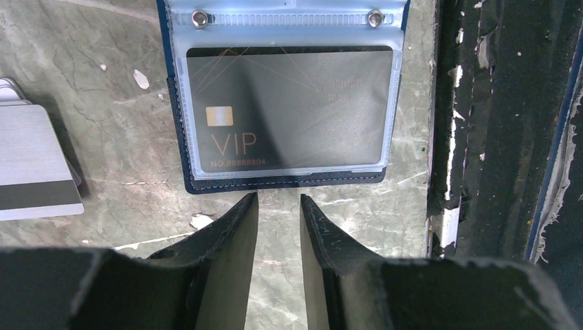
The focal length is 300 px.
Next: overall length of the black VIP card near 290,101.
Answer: 8.5 cm
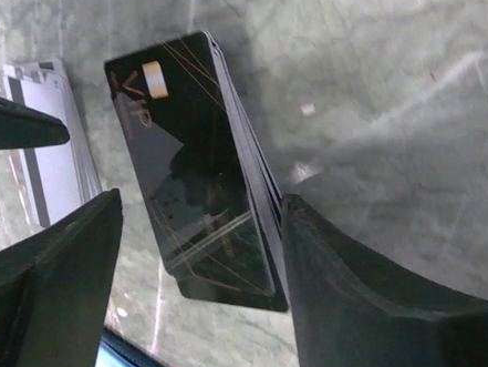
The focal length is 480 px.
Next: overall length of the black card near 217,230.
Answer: 9.2 cm
